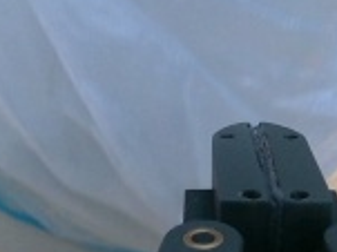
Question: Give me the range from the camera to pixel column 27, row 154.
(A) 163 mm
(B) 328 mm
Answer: (A) 163 mm

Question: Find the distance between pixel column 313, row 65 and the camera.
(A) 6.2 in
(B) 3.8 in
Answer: (A) 6.2 in

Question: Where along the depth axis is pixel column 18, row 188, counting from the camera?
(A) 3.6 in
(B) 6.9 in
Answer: (B) 6.9 in

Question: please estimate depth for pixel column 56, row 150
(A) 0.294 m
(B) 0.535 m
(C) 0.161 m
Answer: (C) 0.161 m

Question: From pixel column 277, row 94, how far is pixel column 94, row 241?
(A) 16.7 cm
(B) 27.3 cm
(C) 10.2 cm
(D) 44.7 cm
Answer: (C) 10.2 cm

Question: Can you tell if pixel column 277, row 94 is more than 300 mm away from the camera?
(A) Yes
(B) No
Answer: (B) No

